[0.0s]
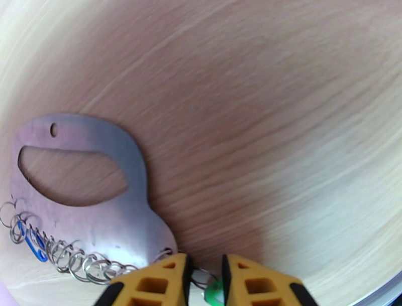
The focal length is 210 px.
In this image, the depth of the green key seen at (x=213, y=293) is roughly 8 centimeters.
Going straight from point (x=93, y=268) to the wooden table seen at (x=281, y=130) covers 13 centimeters.
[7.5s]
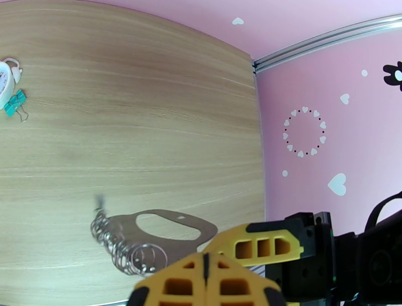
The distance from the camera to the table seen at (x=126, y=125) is 41 centimeters.
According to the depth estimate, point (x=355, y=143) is 51 centimeters from the camera.
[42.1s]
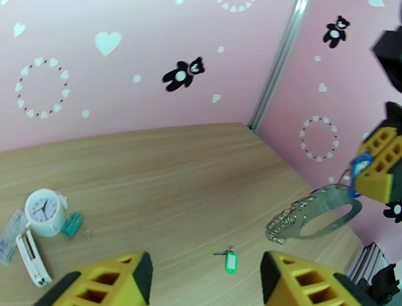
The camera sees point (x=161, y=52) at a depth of 53 centimeters.
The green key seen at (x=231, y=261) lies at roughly 37 centimeters from the camera.
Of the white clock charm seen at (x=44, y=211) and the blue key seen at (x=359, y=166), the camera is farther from the white clock charm.
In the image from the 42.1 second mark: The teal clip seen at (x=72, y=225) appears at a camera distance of 31 centimeters.
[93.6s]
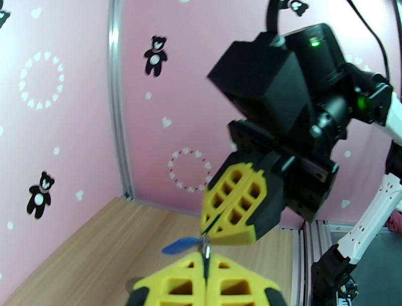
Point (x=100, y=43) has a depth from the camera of 63 centimeters.
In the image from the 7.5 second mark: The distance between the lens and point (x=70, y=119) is 33 centimeters.
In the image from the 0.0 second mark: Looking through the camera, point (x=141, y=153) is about 9 centimeters away.
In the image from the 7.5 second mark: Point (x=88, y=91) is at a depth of 36 centimeters.
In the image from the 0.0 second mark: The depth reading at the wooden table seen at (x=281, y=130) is 8 centimeters.
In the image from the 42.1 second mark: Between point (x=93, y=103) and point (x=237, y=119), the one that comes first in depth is point (x=93, y=103).
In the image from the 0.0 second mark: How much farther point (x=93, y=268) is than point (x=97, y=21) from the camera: 3 centimeters.
